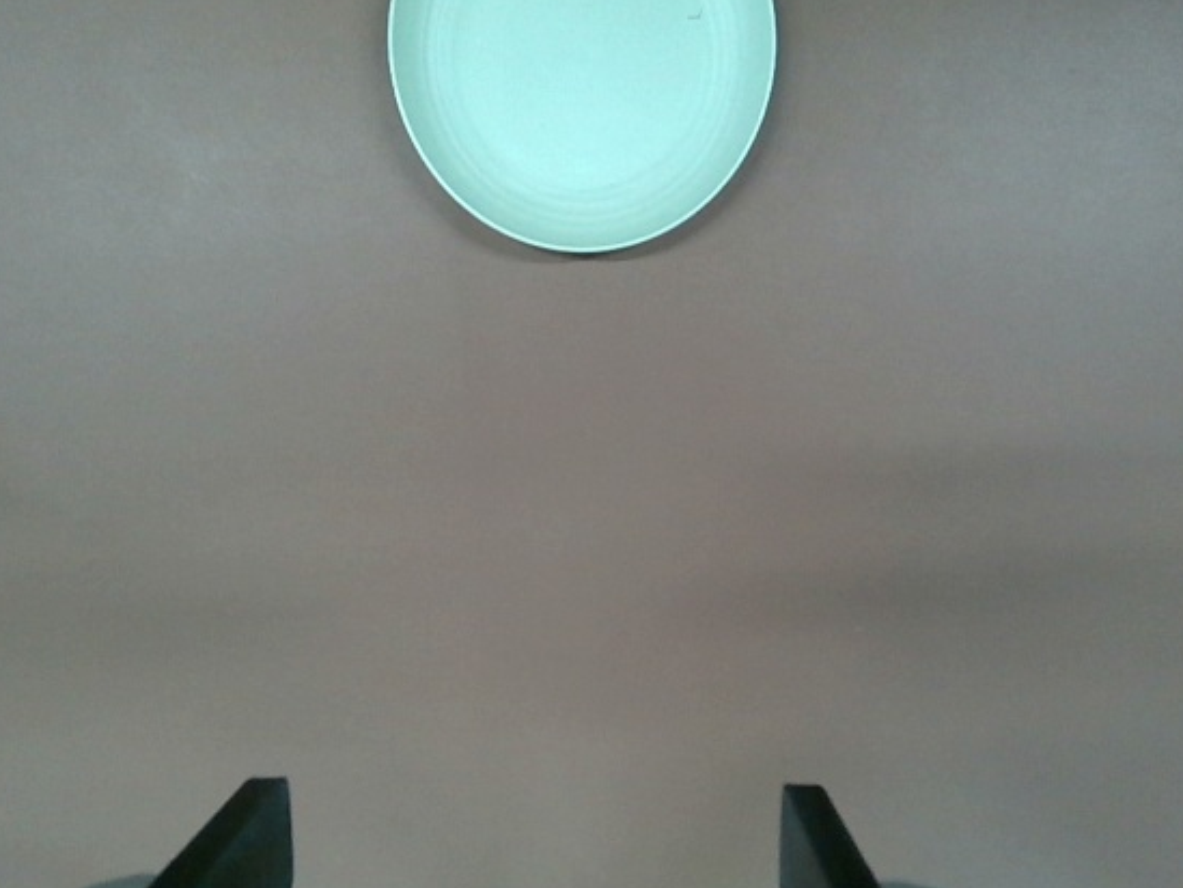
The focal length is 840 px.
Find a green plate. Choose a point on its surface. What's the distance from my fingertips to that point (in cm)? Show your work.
Where the fingertips would meet: pixel (543, 802), depth: about 16.4 cm
Green plate: pixel (582, 111), depth: about 51.0 cm
Ahead = object depth - fingertip depth = 51.0 - 16.4 = 34.6 cm
Right of the fingertips: about 0.1 cm
Down from the fingertips: about -29.8 cm
Total distance = sqrt(ahead^2 + right^2 + down^2) = sqrt(34.6^2 + 0.1^2 + (-29.8)^2) = 45.7 cm
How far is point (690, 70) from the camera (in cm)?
50.4
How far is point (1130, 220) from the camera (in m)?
0.530
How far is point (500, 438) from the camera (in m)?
0.565
